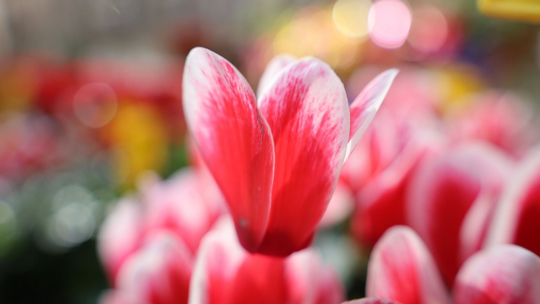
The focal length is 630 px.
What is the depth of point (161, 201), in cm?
15.3
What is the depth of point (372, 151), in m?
0.165
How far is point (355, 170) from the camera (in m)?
0.170
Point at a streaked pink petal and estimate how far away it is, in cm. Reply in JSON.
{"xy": [231, 140], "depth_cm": 12.2}
